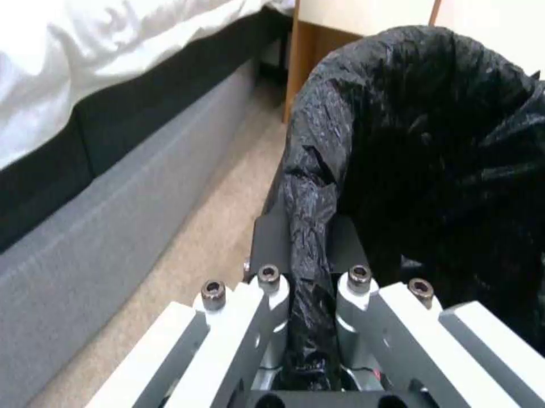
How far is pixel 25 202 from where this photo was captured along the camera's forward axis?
0.337 m

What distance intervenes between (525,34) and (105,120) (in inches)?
47.86

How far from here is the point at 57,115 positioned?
1.037 feet

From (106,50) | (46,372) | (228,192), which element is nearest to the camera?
(106,50)

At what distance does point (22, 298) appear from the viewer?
1.166 feet

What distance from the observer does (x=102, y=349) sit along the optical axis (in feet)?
1.548

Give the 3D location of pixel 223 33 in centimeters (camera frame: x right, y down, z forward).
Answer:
(-11.7, -30.2, 64.8)

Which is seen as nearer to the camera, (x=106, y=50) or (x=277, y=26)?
(x=106, y=50)

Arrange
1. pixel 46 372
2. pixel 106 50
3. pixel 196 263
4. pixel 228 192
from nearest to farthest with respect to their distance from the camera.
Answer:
1. pixel 106 50
2. pixel 46 372
3. pixel 196 263
4. pixel 228 192

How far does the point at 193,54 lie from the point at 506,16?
3.292 feet

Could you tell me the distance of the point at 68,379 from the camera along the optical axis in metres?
0.437

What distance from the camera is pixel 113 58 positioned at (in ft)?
1.195

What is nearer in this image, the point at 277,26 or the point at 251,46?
the point at 251,46

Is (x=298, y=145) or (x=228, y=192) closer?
(x=298, y=145)

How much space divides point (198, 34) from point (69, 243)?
1.102ft

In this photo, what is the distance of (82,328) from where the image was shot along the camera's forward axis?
17.84 inches

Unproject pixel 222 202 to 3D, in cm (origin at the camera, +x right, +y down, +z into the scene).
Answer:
(-13.6, -0.9, 74.0)

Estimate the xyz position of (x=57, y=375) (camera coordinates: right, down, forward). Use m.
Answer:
(-0.344, 0.202, 0.438)

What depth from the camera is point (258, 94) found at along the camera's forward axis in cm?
119.4

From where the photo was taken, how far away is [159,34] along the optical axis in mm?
424

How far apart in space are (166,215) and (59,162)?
0.796 feet

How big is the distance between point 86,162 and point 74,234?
0.081 m

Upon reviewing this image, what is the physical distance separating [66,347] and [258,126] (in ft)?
2.455
